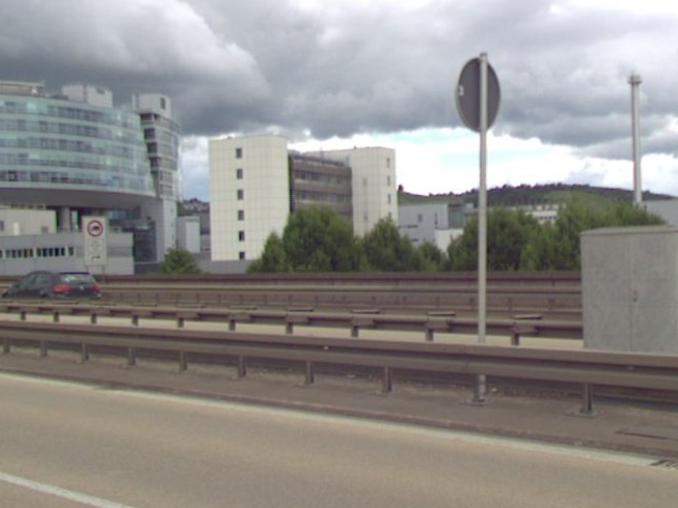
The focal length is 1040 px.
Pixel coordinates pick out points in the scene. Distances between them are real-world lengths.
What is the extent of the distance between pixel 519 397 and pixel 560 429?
1.74 meters

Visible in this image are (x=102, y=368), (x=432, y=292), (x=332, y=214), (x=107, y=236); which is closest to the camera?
(x=102, y=368)

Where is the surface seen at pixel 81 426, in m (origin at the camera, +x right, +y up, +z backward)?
(-2.67, -1.75, -10.92)

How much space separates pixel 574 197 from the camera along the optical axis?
3967cm

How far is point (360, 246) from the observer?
53050mm

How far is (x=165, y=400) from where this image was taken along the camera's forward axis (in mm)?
13109

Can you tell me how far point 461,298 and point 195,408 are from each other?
17.8 metres

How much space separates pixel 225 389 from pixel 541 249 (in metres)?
27.0

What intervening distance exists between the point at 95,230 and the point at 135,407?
111 ft

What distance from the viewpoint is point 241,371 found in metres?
13.6

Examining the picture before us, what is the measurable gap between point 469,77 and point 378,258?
41.5m

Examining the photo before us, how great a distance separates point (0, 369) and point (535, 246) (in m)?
25.7

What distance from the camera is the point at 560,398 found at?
10.7m

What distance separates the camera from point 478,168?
1058 cm

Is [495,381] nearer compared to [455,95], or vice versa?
[455,95]

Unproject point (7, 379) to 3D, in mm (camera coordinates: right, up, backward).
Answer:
(-5097, -1894, -16281)

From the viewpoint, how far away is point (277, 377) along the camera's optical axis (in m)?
13.8

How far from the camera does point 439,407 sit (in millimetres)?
10778

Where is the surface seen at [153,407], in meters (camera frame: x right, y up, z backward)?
(-2.19, -1.77, -12.40)

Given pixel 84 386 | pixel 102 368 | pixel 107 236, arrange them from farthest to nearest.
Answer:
pixel 107 236, pixel 102 368, pixel 84 386

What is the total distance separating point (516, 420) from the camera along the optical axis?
9900 mm

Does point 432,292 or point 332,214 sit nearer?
point 432,292
